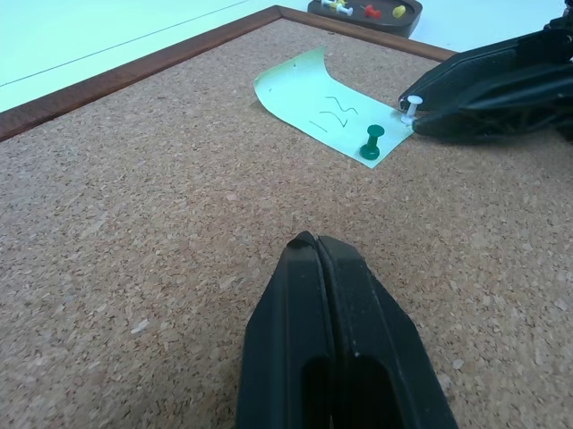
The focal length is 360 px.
[request] The surface at (441, 218) or the surface at (294, 89): which one is nearer the camera?
[reply] surface at (441, 218)
[request] From the camera's point of view, is the surface at (18, 269) or the surface at (120, 387) farther away?
[reply] surface at (18, 269)
[request] Find which of the surface at (91, 276) and the surface at (284, 218) lies farther from the camera.
[reply] surface at (284, 218)
[request] Please determine how far apart the surface at (294, 89) and the surface at (284, 218) are. [inches]
[reply] 3.7
[request] What's the depth of the surface at (122, 154) in this frame (inches)?
[reply] 5.6
